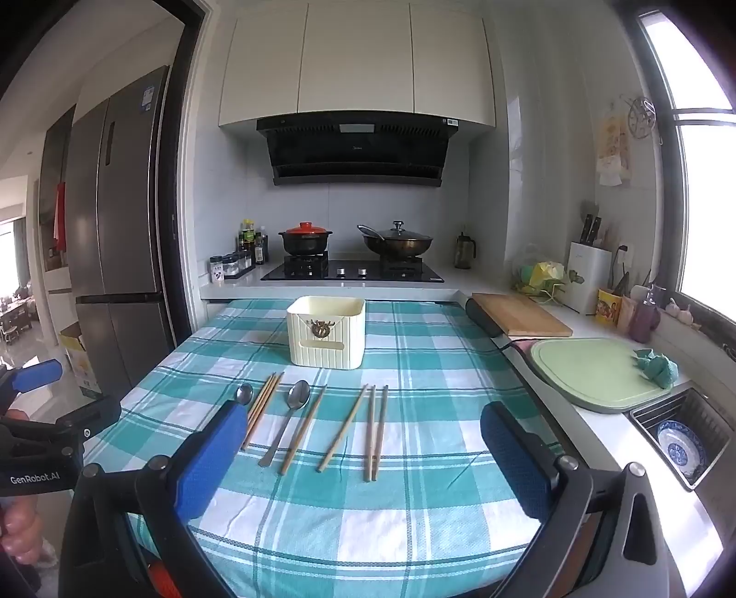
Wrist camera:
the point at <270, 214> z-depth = 146.4 centimeters
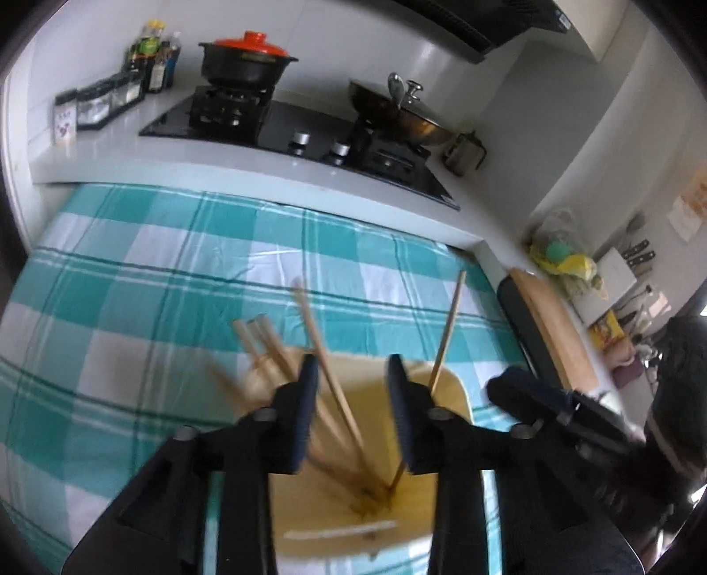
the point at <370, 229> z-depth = 49.4 centimeters
